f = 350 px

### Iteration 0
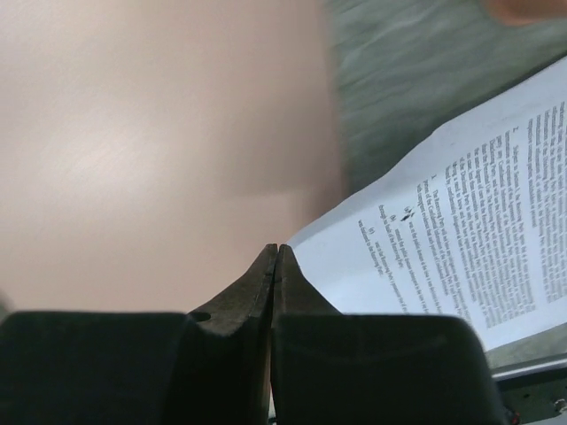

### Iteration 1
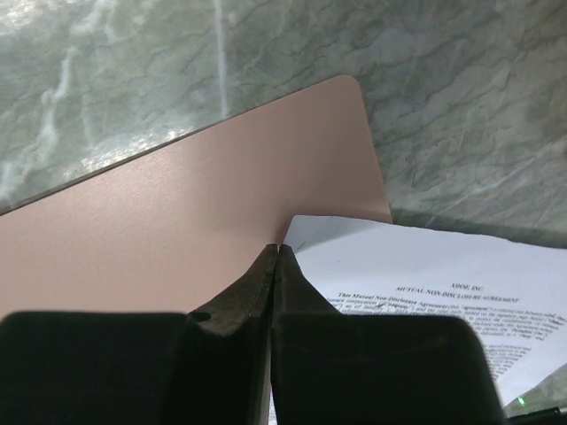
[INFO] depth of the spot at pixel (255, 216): 14.7 cm
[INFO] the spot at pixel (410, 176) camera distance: 14.3 cm
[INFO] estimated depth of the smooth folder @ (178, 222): 14.5 cm
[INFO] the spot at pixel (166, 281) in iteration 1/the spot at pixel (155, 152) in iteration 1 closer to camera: the spot at pixel (155, 152) in iteration 1
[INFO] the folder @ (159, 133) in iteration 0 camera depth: 15.8 cm
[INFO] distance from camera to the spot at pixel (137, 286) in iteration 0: 20.0 cm
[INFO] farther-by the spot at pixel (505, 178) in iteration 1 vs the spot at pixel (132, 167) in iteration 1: 2.1 cm
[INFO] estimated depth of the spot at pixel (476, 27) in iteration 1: 11.1 cm
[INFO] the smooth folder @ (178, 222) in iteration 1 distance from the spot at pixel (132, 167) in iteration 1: 2.9 cm
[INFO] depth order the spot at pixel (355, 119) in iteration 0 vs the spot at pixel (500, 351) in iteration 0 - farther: the spot at pixel (500, 351) in iteration 0
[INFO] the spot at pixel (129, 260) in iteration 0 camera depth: 19.0 cm
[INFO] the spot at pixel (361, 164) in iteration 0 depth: 18.0 cm
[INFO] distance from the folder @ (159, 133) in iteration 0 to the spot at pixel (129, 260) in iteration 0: 7.6 cm
